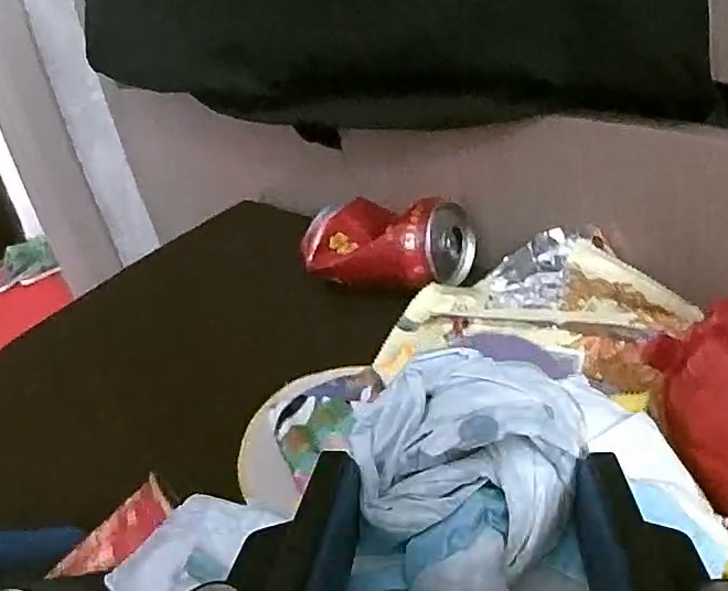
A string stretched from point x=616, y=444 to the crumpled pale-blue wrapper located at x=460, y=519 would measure thirty-four millimetres.
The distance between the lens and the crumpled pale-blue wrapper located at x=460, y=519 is one hundred nine millimetres.
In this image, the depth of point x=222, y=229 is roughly five hundred ninety-seven millimetres.
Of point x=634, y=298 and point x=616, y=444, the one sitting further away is point x=634, y=298.
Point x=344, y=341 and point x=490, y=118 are one hundred fifty-seven millimetres apart.
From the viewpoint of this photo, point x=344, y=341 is four hundred eleven millimetres away.
